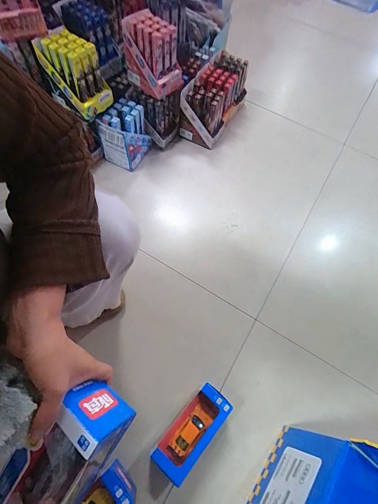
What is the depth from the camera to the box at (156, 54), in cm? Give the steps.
Edges: (146, 8), (157, 99)
True span across the view ≈ 27.1 cm
Span in the image = √((157 - 146)² + (99 - 8)²) = 92 px
Focal length ≈ 280 px
Distance from the camera = focal length × true span / span in the image = 280 × 27.1 / 92 = 82.5 cm
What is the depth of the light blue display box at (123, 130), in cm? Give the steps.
Edges: (116, 102), (133, 170)
True span across the view ≈ 22.7 cm
Span in the image = √((133 - 116)² + (170 - 102)²) = 70 px
Distance from the camera = focal length × true span / span in the image = 280 × 22.7 / 70 = 90.8 cm
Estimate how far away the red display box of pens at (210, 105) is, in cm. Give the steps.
Edges: (241, 58), (183, 137)
True span across the view ≈ 36.1 cm
Span in the image = √((241 - 183)² + (137 - 58)²) = 98 px
Distance from the camera = focal length × true span / span in the image = 280 × 36.1 / 98 = 103.1 cm
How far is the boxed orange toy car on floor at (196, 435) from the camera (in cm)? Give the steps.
Edges: (219, 392), (163, 473)
True span across the view ≈ 20.2 cm
Span in the image = √((219 - 163)² + (473 - 392)²) = 98 px
Distance from the camera = focal length × true span / span in the image = 280 × 20.2 / 98 = 57.7 cm
